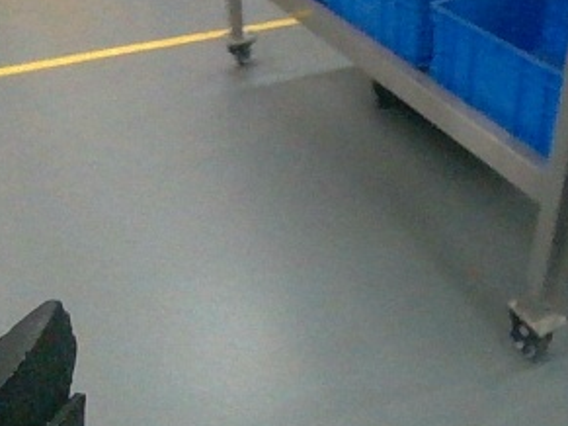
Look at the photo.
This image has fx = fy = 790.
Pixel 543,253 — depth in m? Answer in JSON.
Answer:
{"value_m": 1.31}
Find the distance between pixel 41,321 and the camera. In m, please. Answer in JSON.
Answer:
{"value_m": 0.09}
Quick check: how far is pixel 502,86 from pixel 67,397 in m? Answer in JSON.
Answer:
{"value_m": 1.35}
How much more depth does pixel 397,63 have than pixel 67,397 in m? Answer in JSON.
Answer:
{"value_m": 1.52}
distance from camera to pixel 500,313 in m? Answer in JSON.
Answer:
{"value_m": 1.55}
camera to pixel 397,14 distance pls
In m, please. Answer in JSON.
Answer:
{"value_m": 1.59}
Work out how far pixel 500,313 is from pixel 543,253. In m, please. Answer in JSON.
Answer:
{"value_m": 0.28}
